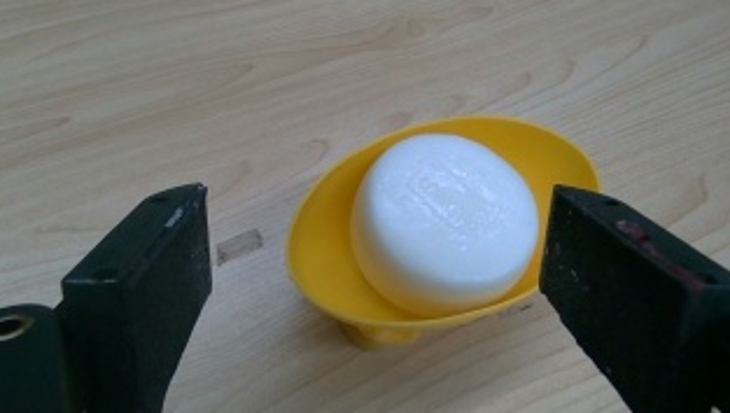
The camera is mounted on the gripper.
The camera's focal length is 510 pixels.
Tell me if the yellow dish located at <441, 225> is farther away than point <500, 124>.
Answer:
no
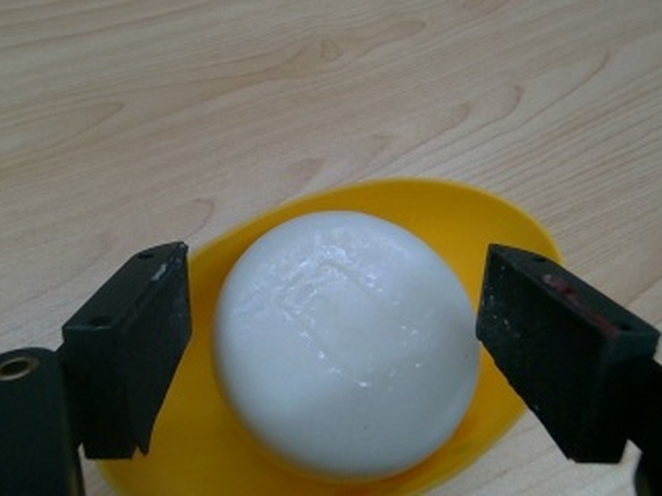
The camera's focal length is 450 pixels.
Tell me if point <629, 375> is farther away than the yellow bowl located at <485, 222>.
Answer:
no
